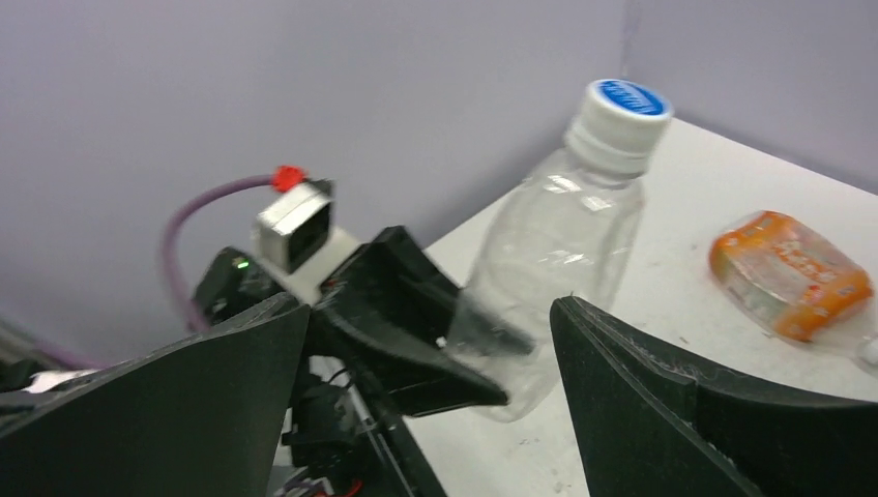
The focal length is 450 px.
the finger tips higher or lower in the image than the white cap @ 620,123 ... Lower
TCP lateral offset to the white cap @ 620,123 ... Right: 6 cm
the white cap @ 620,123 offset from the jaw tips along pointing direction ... 4 cm
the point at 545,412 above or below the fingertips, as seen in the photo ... Below
